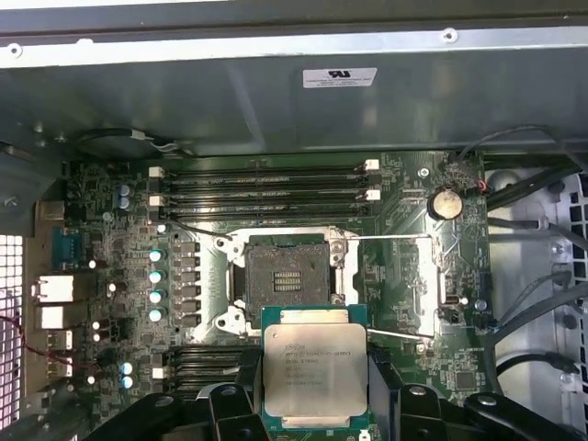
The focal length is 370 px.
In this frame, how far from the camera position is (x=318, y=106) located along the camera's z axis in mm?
183

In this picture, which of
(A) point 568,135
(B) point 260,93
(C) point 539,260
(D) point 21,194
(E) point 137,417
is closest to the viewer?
(E) point 137,417

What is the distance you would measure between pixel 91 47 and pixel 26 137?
112mm

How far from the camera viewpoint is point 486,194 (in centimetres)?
24.4

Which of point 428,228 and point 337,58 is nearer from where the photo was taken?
point 337,58

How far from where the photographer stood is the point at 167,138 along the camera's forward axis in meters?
0.235

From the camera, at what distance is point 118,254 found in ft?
0.857

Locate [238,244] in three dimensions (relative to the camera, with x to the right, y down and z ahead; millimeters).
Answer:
(-37, 14, 255)

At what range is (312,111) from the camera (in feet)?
0.629

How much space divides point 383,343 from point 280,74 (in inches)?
7.48

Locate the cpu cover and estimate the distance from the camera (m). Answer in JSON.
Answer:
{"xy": [396, 286], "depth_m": 0.256}

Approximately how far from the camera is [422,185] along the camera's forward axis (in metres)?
0.260

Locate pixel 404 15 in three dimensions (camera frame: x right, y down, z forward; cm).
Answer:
(3.6, -6.6, 11.4)

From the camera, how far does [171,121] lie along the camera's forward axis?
0.669 feet

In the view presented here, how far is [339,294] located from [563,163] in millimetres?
191

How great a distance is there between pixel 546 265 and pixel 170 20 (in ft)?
0.952

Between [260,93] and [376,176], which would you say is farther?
[376,176]

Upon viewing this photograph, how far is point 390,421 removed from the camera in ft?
0.371
